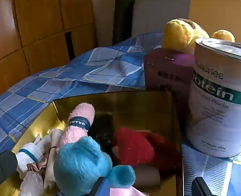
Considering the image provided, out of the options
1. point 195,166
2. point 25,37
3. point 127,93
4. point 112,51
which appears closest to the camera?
point 195,166

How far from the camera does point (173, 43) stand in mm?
282

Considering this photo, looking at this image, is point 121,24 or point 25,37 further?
point 121,24

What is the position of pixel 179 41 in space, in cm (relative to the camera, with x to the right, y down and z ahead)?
(9.9, -10.5, 27.3)

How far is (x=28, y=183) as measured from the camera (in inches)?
7.09

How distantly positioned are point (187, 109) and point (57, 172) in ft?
0.711

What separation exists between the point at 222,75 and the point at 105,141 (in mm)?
182

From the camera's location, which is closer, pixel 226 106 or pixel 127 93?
pixel 226 106

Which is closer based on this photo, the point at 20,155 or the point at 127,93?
the point at 20,155

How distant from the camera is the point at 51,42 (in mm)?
1099

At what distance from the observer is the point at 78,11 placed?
1.261 meters

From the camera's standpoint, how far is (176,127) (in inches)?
8.80

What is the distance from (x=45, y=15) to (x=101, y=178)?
1.229 meters

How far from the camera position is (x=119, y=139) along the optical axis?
21.0cm

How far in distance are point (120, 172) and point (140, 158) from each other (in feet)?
0.170

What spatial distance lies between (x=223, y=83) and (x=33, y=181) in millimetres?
273

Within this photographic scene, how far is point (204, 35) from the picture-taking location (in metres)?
0.296

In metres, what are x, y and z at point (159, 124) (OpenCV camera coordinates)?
(0.074, 0.050, 0.312)

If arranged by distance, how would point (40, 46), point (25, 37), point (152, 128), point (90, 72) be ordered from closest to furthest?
point (152, 128)
point (90, 72)
point (25, 37)
point (40, 46)

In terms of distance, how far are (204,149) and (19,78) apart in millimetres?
1075

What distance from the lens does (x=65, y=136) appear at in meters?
0.235

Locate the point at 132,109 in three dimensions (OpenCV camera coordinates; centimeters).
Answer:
(2.6, 2.4, 35.0)

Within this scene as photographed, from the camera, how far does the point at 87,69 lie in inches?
27.07
